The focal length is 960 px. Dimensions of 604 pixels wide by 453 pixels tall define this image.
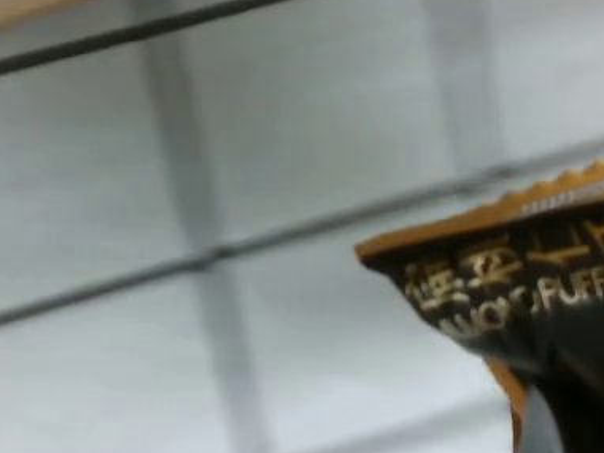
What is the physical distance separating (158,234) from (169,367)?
25mm

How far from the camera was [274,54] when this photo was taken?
179 mm

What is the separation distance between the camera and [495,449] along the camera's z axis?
0.19 meters

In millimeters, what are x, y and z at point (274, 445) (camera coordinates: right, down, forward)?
(-5, 42, 184)

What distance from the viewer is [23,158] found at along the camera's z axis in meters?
0.17

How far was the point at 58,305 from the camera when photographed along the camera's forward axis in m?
0.18

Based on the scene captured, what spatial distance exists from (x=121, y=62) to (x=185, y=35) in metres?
0.01

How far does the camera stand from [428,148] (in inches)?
7.27

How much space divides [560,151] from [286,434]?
0.08 metres

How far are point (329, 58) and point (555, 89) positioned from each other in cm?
4.5

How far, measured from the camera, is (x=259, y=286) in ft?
0.60

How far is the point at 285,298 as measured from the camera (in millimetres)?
182

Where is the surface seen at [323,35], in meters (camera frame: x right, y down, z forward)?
(0.004, -0.036, 0.180)

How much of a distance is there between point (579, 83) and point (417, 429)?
0.07m

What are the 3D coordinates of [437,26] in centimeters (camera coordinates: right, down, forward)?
(2.6, -3.8, 18.3)

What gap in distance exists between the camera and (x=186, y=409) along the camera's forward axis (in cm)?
18.1

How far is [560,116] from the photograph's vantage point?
18.8cm
